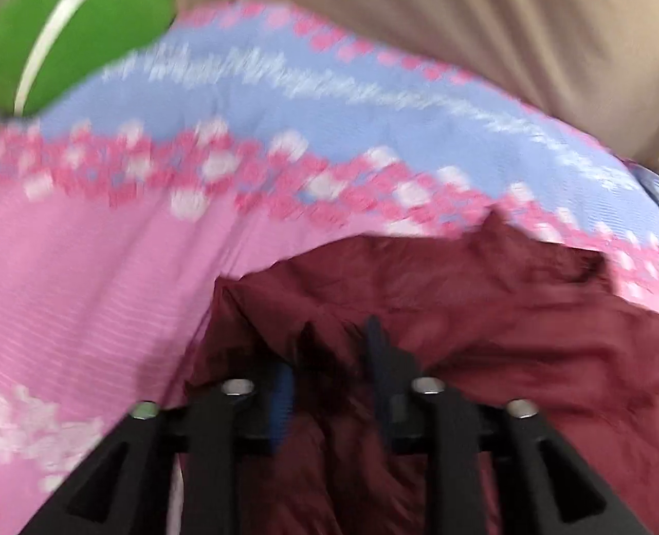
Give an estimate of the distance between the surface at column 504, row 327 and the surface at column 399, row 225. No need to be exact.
13 centimeters

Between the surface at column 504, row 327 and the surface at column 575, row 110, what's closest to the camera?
the surface at column 504, row 327

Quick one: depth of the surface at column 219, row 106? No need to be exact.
31 centimeters

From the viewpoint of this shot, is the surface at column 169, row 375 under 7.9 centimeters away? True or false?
false

